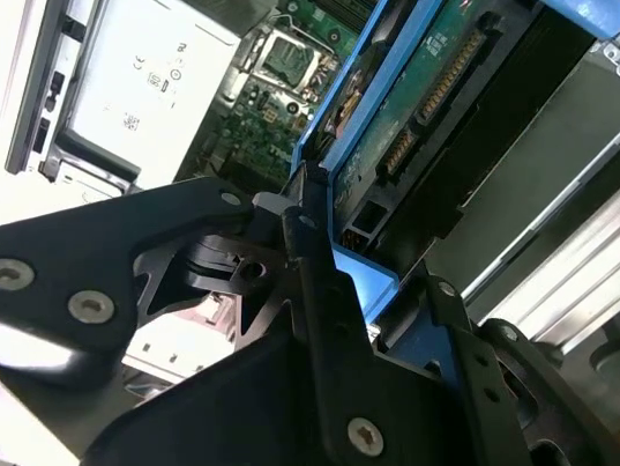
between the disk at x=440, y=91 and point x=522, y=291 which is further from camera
Point x=522, y=291 is more distant.

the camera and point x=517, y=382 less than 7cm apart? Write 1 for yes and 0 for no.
0

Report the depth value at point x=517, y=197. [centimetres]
The camera is 36.6cm from point x=517, y=197.

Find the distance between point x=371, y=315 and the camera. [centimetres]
It's about 13.2cm away.

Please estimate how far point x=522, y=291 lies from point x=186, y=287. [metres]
0.550m or so.

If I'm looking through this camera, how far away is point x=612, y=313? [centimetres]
Its depth is about 57.5cm.

